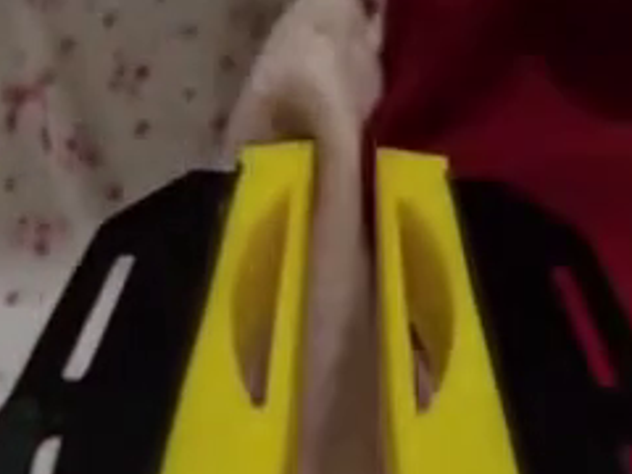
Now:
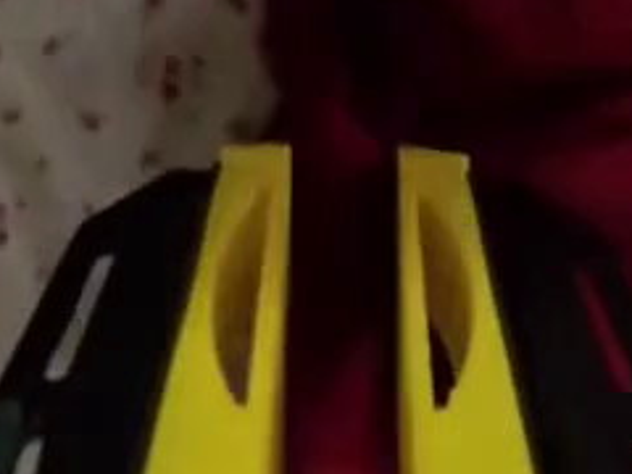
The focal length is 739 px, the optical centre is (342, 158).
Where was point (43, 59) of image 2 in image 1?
out of view
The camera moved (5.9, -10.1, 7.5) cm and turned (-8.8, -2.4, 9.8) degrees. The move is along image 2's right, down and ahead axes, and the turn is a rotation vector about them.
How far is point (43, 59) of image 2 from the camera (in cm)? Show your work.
Same point in image 1: out of view, so can't triangulate
Estimated depth ≈ 19.1 cm
